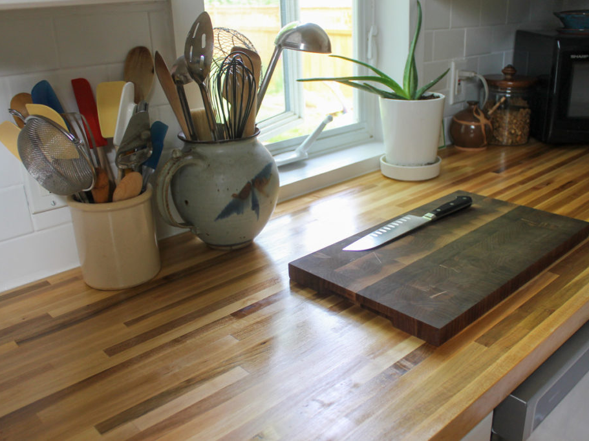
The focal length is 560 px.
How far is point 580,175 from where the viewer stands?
1339mm

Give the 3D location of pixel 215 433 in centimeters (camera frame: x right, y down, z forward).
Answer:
(-8, 23, 59)

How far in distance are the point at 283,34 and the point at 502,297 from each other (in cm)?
60

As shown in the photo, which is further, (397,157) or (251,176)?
(397,157)

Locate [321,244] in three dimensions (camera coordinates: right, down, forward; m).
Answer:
(0.05, 0.04, 1.02)

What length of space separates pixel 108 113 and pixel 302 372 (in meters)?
0.52

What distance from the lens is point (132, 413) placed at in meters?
0.63

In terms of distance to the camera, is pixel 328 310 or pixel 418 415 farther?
pixel 328 310

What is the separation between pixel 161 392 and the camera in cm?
66

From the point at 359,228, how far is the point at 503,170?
1.76 ft

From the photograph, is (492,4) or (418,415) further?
(492,4)

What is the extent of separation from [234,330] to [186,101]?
0.39 meters

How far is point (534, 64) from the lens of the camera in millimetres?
1605

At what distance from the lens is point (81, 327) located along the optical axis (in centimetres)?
80

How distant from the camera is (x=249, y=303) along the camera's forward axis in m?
0.85

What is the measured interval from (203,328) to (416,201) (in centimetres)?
62

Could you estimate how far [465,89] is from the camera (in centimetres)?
172

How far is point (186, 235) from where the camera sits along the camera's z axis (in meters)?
1.11

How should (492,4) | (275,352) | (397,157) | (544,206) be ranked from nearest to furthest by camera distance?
1. (275,352)
2. (544,206)
3. (397,157)
4. (492,4)

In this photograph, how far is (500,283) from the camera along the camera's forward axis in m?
0.80

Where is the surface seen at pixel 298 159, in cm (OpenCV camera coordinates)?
(1, -15, 138)

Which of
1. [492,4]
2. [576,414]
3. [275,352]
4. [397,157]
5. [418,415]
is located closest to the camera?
[418,415]

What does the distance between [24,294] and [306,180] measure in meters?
0.64
